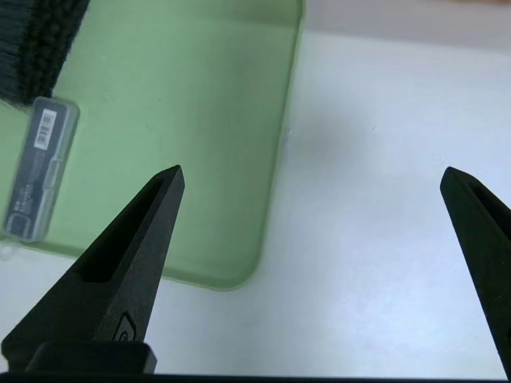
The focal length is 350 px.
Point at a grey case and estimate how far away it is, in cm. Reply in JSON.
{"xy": [38, 170], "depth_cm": 29.8}
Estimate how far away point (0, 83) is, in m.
0.282
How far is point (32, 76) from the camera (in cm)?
29.1
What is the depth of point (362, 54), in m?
0.285
